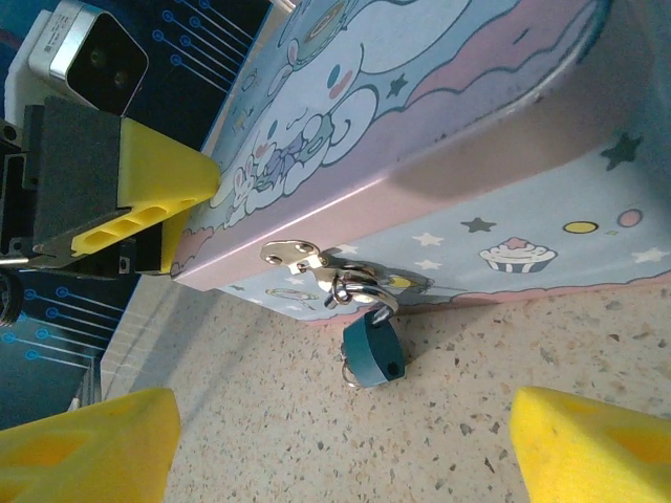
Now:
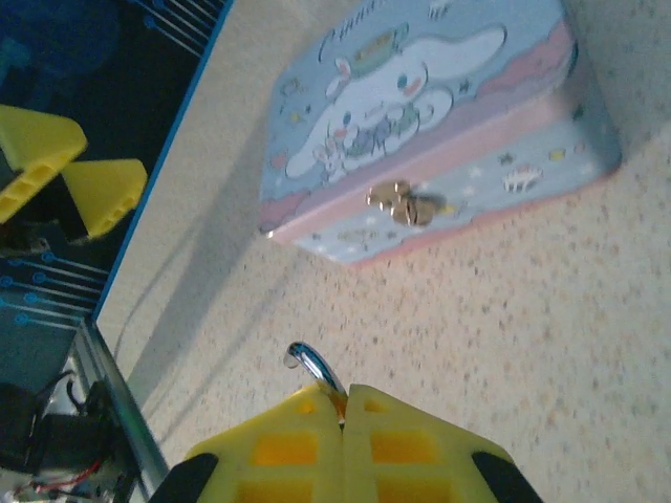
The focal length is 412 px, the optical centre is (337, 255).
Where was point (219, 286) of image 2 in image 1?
[191, 339]
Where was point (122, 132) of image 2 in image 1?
hidden
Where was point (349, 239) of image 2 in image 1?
[283, 297]
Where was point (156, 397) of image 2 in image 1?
hidden
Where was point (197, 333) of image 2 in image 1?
hidden
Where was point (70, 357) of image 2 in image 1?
[76, 398]
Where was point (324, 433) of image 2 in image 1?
on the gripper
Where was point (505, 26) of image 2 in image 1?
out of view
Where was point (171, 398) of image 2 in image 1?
hidden
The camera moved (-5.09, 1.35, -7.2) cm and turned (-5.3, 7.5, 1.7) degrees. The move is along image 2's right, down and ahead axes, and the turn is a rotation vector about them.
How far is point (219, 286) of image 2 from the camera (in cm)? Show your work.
In image 1: (191, 339)
Lens distortion: small
With the camera's turn undone = (191, 339) rotated by (5.3, -7.5, -1.7) degrees = (132, 309)
Disparity in x = 132 − 219 = -87 px
Pixels from centre = 132 − 337 = -205 px
Depth = (focal length × move right − pixels from centre × move ahead) / disparity = (412 × (-5.09) − (-205) × (-7.2)) / (-87) = (-2097.08 − 1476) / (-87) = -3573.08 / (-87) = 41.1 cm
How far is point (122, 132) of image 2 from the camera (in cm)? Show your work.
In image 1: hidden, so can't triangulate
Depth by eye ≈ 70.5 cm
